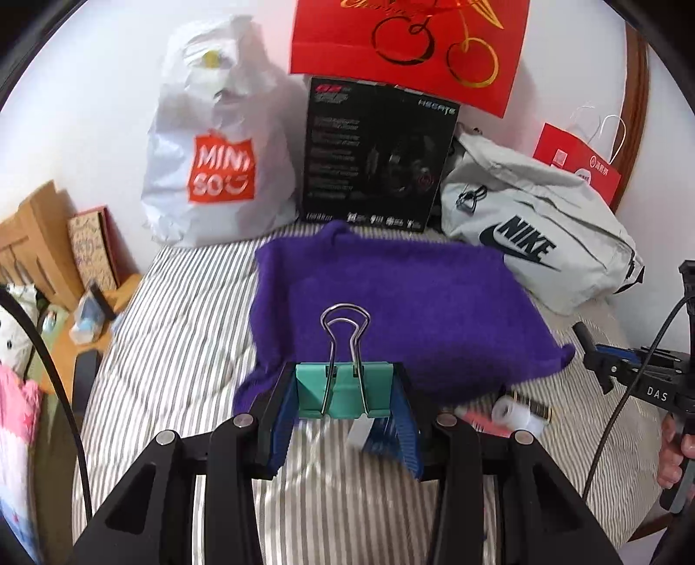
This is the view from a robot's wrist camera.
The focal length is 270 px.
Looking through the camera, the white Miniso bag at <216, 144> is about 239mm away.
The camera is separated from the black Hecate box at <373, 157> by 342mm.
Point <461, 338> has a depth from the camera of 286mm.
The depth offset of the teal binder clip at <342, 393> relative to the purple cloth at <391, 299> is -205mm.
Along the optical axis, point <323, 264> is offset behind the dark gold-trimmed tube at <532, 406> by 115mm.
